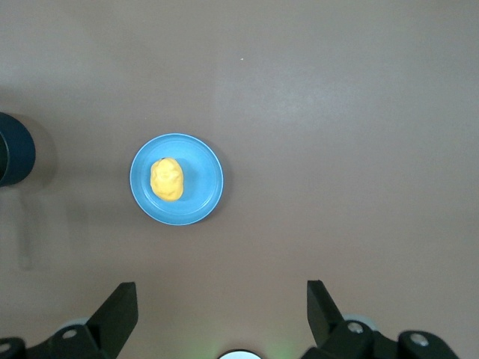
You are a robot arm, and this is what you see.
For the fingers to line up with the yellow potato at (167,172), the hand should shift 132 mm to the left.
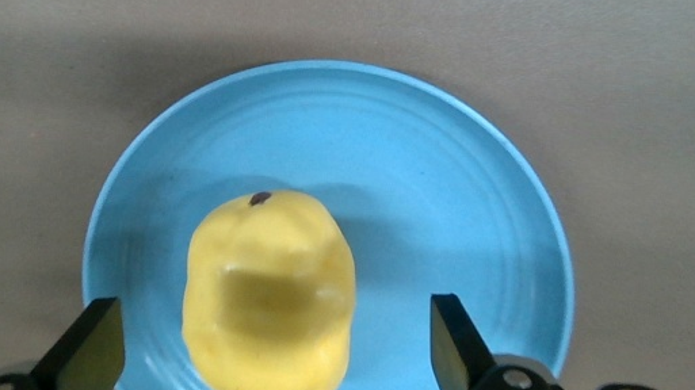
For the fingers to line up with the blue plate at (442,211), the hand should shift 65 mm to the right.
